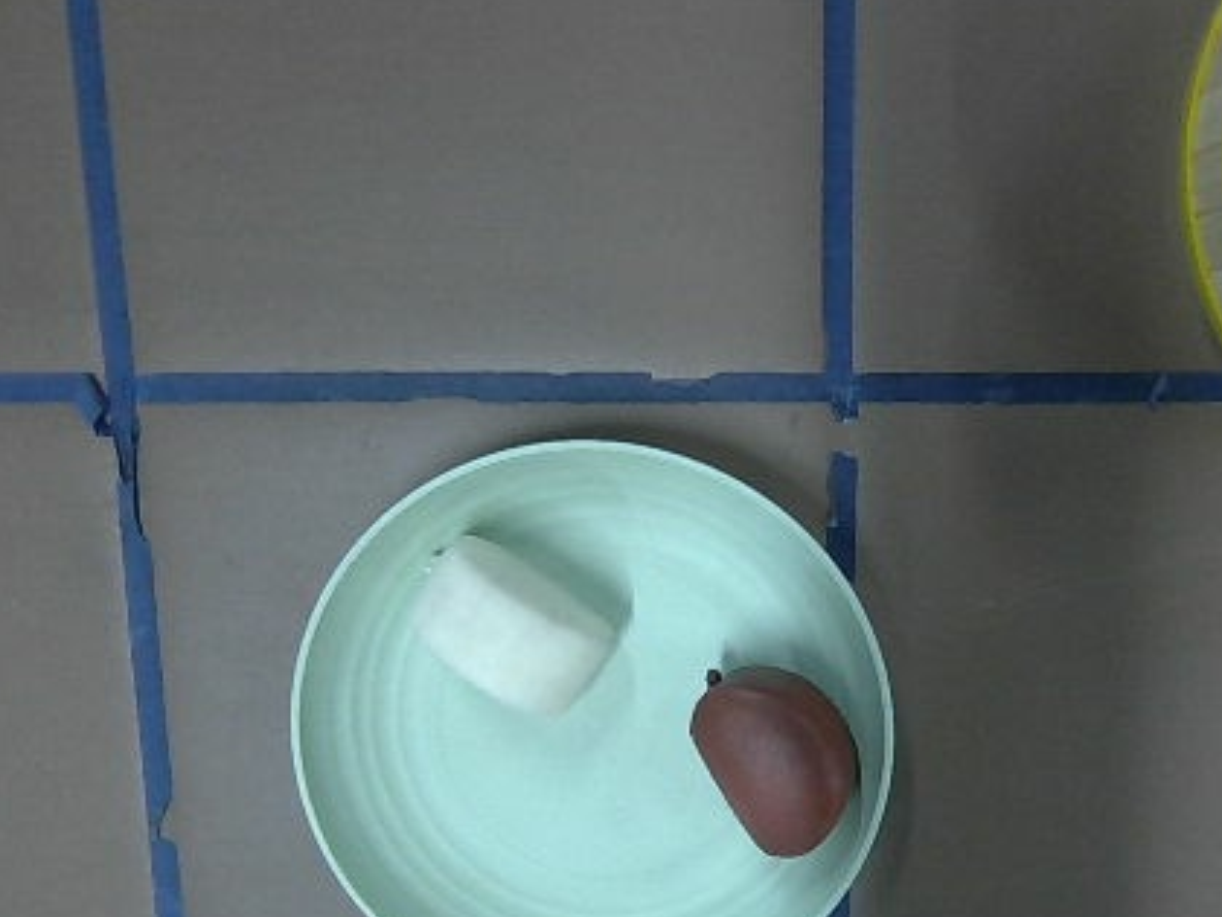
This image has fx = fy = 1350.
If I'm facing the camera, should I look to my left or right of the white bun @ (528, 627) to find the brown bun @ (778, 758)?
left

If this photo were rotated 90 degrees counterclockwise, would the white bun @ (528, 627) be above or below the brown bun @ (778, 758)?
below

